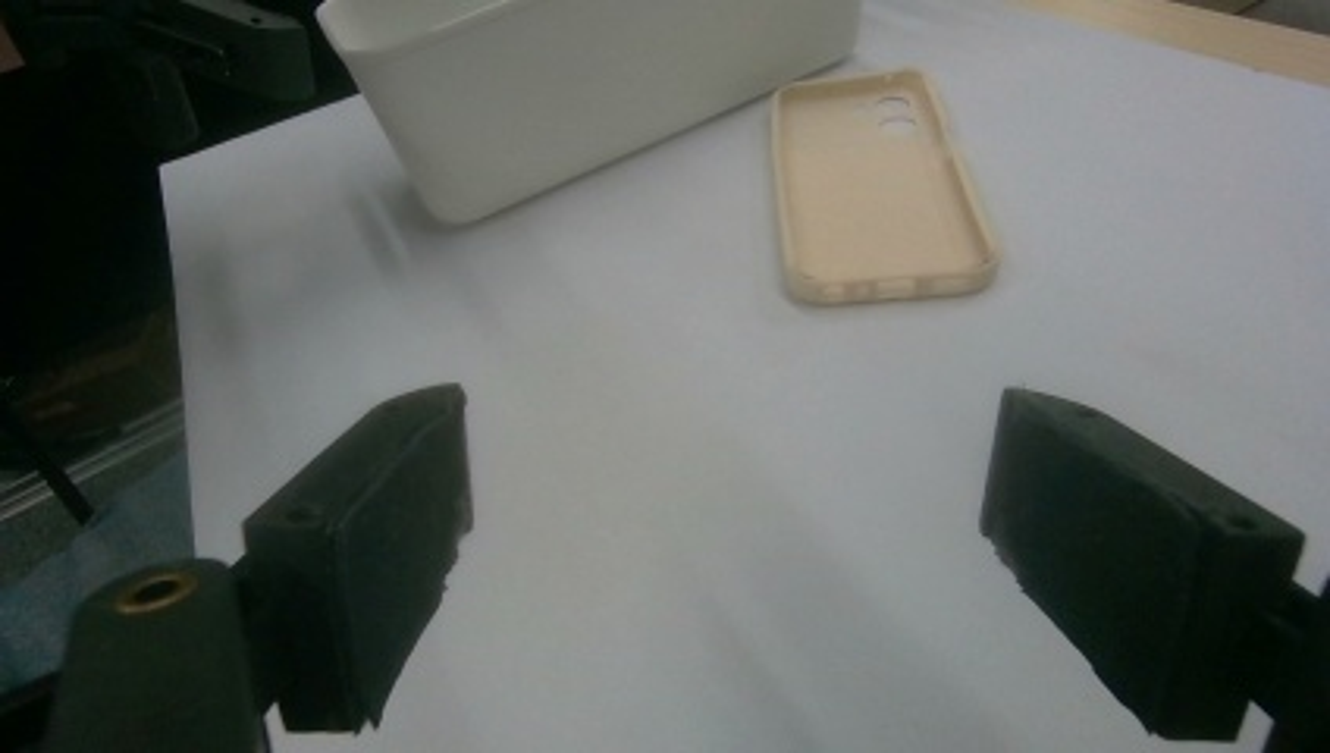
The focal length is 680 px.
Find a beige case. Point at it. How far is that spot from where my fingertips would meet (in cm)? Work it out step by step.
Where the fingertips would meet: pixel (717, 416), depth ≈ 11.2 cm
Beige case: pixel (883, 227), depth ≈ 29.3 cm
Ahead = object depth - fingertip depth = 29.3 - 11.2 = 18.1 cm
Right of the fingertips ≈ 8.5 cm
Down from the fingertips ≈ -7.0 cm
Distance = sqrt(ahead^2 + right^2 + down^2) = sqrt(18.1^2 + 8.5^2 + (-7.0)^2) = 21.2 cm
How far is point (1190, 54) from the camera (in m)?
0.343
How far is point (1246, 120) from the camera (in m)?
0.300
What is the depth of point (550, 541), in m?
0.219
